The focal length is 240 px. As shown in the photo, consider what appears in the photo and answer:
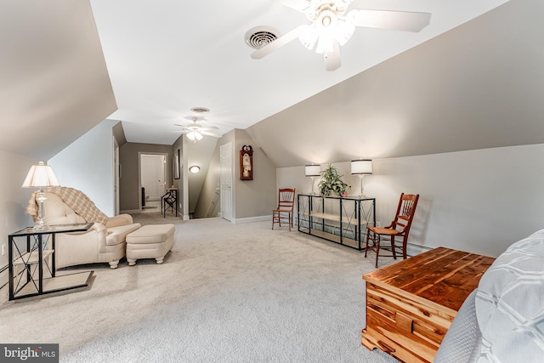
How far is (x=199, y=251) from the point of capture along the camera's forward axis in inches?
143

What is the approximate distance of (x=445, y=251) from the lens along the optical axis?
7.01 feet

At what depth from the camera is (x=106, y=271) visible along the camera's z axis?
2.81 metres

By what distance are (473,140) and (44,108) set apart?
4.76 meters

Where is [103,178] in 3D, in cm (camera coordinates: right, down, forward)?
(-352, -7, 492)

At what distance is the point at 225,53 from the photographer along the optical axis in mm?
2383

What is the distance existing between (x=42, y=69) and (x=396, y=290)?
311cm

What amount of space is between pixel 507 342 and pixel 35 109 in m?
3.65

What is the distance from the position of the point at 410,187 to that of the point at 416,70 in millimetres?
1672

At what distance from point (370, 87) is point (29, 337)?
12.7 feet

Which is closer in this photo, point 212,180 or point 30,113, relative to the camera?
point 30,113

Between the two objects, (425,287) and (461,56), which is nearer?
(425,287)

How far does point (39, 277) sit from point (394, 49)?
3.99m

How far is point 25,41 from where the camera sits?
158 centimetres

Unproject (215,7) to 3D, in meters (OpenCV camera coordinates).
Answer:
(-0.42, -1.29, 1.75)

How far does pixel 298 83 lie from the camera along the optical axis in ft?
10.4

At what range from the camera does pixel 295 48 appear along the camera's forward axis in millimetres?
2314

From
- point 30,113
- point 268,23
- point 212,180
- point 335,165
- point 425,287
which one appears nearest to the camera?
point 425,287

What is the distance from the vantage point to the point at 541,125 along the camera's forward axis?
7.27 ft

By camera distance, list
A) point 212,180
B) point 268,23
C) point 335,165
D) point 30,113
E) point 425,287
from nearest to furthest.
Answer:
point 425,287, point 268,23, point 30,113, point 335,165, point 212,180

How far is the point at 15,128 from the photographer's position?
2.44 meters

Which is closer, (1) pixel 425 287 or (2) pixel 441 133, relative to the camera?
(1) pixel 425 287

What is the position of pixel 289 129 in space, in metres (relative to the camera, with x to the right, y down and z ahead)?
(0.35, -1.04, 4.75)
